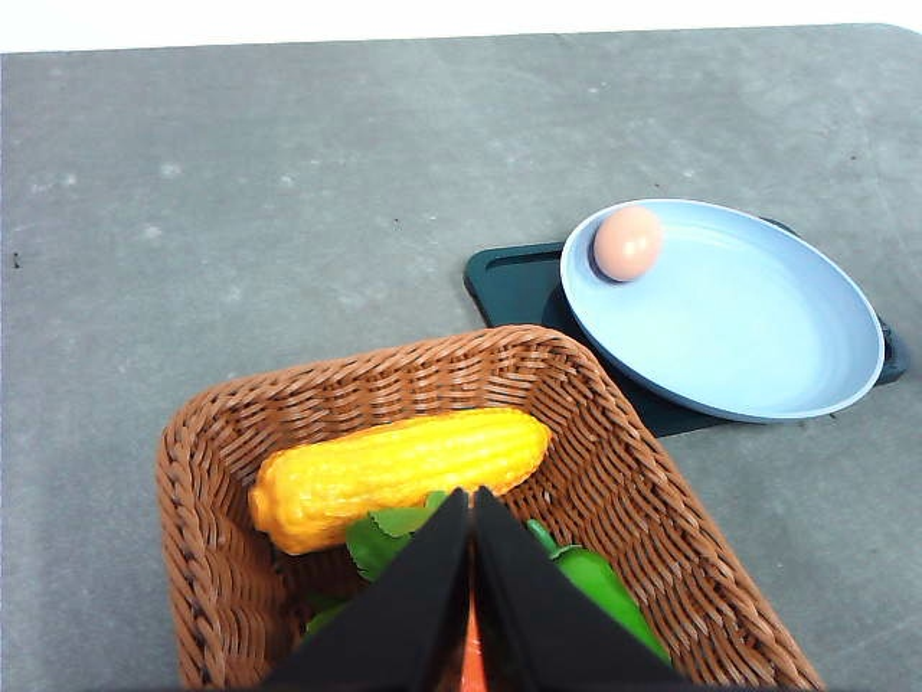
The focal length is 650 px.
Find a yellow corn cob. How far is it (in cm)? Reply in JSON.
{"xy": [311, 489], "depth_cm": 25.4}
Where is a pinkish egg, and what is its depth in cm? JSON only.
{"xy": [628, 237], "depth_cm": 43.3}
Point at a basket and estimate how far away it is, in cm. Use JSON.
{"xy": [607, 490], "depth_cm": 30.0}
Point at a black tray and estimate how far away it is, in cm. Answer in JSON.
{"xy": [513, 281], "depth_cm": 44.5}
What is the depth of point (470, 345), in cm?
31.5
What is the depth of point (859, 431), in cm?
39.8
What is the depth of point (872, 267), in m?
0.522
